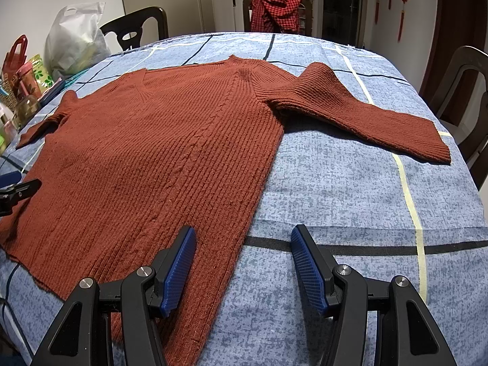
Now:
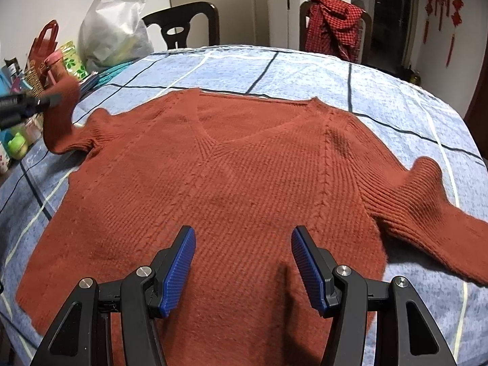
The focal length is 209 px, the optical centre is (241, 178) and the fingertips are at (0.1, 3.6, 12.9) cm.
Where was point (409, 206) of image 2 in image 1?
[296, 90]
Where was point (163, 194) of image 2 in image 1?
[113, 124]
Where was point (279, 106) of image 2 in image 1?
[204, 66]
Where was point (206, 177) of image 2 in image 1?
[144, 109]
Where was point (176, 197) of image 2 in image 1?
[122, 122]
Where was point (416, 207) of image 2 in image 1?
[303, 90]
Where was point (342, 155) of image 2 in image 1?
[246, 80]
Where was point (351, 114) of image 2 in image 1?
[262, 60]
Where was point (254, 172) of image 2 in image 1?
[178, 100]
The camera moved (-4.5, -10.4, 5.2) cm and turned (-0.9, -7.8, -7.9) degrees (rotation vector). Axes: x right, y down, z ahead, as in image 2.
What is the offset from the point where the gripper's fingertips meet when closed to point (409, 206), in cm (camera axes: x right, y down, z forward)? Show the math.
Same point in image 1: (296, 90)
Lens distortion: too large to triangulate
Estimated depth ≈ 12.9 cm
Right of the camera ≈ 13.7 cm
Down from the camera ≈ 2.3 cm
Offset = (right, down, depth) - fingertips = (13.7, 2.3, 12.9) - (0.1, 3.6, 12.9) = (13.6, -1.3, 0.0) cm
Between the fingers? no
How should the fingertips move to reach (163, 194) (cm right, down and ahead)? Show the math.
Same point in image 1: (113, 124)
Lens distortion: too large to triangulate
Estimated depth ≈ 18.1 cm
Right of the camera ≈ -7.2 cm
Down from the camera ≈ 1.5 cm
Offset = (right, down, depth) - fingertips = (-7.2, 1.5, 18.1) - (0.1, 3.6, 12.9) = (-7.3, -2.1, 5.2) cm
Between the fingers? no
